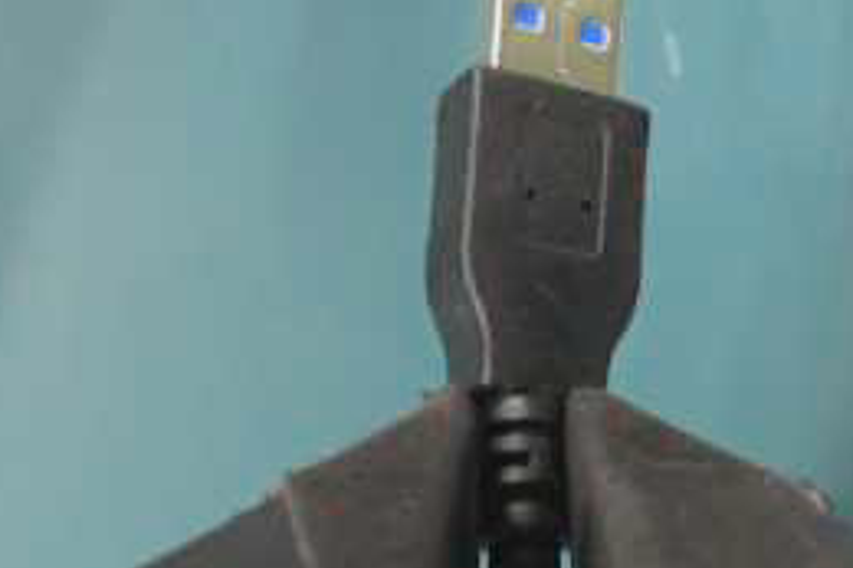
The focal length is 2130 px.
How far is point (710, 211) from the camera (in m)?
0.233
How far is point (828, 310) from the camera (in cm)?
22.9
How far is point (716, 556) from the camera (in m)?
0.106
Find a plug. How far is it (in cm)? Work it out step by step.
Pixel: (536, 211)
Opposite edges: (438, 160), (644, 178)
Size in the image = √((644 - 438)² + (178 - 160)²) = 207 px
True size ≈ 1.6 cm
Distance = focal length × true size / size in the image = 2130 × 1.6 / 207 = 16.5 cm
